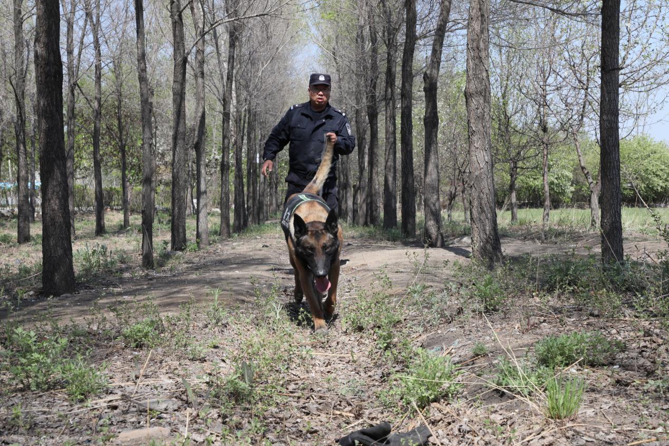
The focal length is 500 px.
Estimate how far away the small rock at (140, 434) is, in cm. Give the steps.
Endpoints: (116, 439), (170, 433)
True size ~ 31.4 cm
Size in the image = sqrt((170 - 116)**2 + (439 - 433)**2) = 54 px
Depth = focal length * true size / size in the image = 500 * 31.4 / 54 = 290.7 cm
